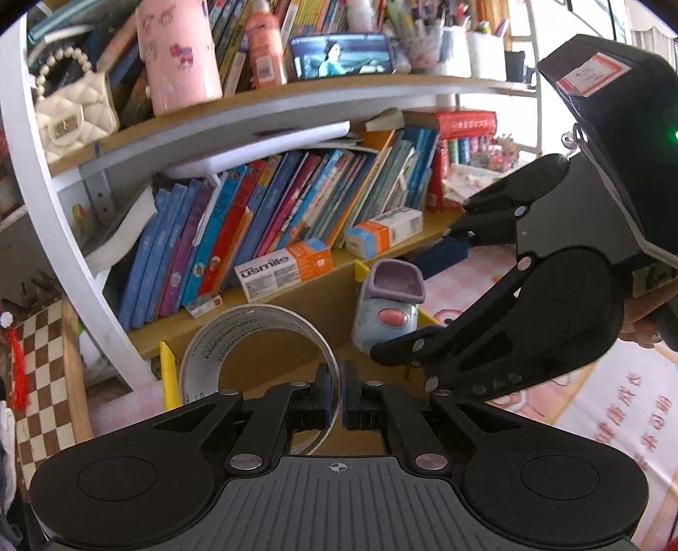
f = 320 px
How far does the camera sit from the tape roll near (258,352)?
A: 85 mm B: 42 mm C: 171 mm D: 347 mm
D: 347 mm

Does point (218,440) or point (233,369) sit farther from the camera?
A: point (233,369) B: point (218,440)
A: point (233,369)

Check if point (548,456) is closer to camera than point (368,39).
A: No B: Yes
B: Yes

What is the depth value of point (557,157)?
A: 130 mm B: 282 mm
A: 130 mm

